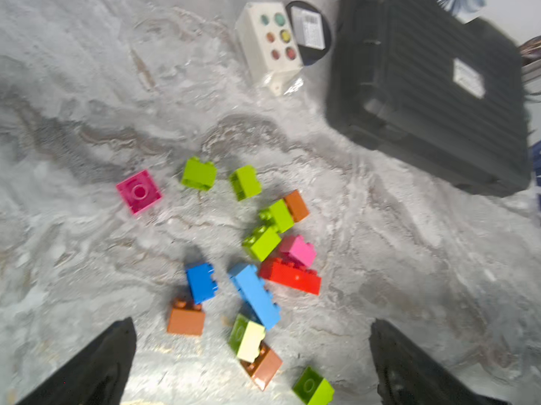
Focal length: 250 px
Quick one: the point at <515, 65> nearer the lens than the point at <129, 163>?
no

Camera-to-white box at <269, 44> range, in cm? No need to be exact.
30

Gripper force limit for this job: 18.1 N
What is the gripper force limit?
18.1 N

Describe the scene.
Toy bricks in green, pink, blue, red, brown and other colours are scattered on a grey marbled surface. A large black case sits at the upper right, next to a white box with coloured dots. Two dark gripper fingers show at the bottom corners.

Say the depth of the long red brick at <291, 276>. Measure in cm. No need to be exact.
28

Is the camera more than 90 centimeters away from the point at <487, 55>?
no

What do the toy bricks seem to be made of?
Plastic

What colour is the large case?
Black

